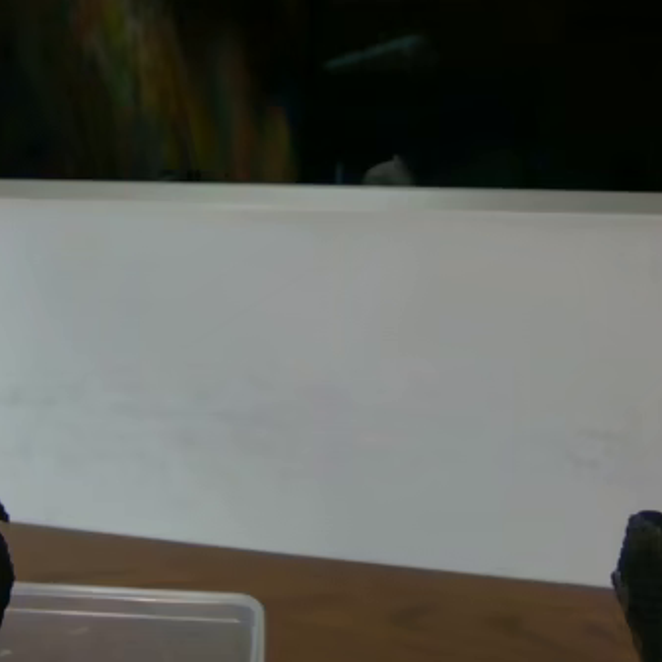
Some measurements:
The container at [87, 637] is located 380mm from the end effector's fingertips.
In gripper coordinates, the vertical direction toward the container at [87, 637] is down.
